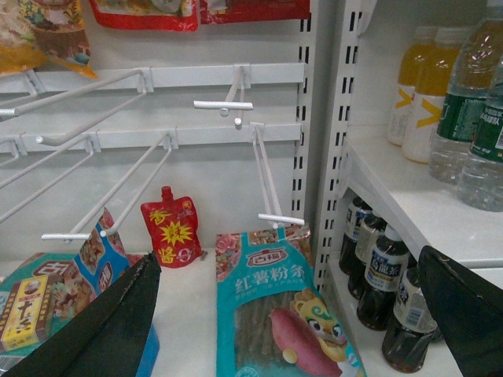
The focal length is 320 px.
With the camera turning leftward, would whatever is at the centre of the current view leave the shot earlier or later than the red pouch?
Earlier
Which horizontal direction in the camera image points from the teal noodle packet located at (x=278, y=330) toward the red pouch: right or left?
Left
